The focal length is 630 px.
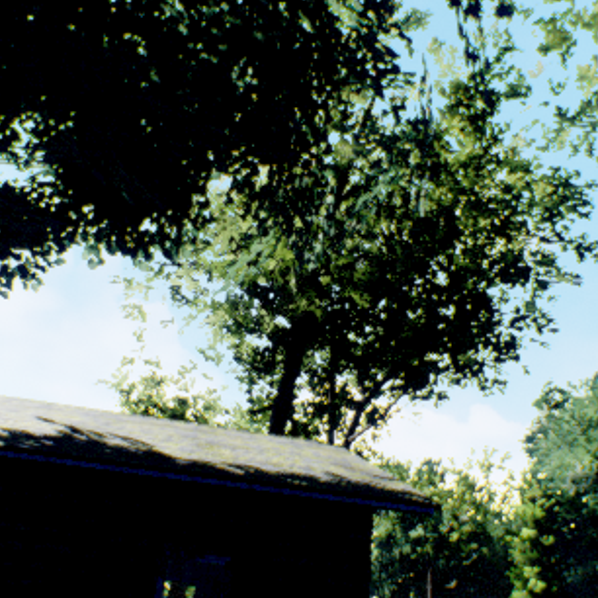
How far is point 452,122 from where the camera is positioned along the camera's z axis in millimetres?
23883

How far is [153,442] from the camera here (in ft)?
34.5

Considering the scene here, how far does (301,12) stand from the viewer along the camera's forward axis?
12.6m

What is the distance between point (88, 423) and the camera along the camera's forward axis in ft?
38.9

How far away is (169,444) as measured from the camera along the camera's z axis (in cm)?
1057

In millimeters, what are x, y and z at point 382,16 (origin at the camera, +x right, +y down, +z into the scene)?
(1077, -3708, 8223)

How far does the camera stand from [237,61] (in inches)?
549

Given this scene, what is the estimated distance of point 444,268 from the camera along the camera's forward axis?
27.7 metres

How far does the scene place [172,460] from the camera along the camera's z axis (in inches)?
352

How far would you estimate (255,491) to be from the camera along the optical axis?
28.2 feet

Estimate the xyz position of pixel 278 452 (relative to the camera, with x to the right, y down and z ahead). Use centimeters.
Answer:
(-41, 293, 1193)

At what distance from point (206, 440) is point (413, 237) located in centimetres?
1118

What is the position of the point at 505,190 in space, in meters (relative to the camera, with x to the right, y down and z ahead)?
(8.11, -4.29, 24.89)
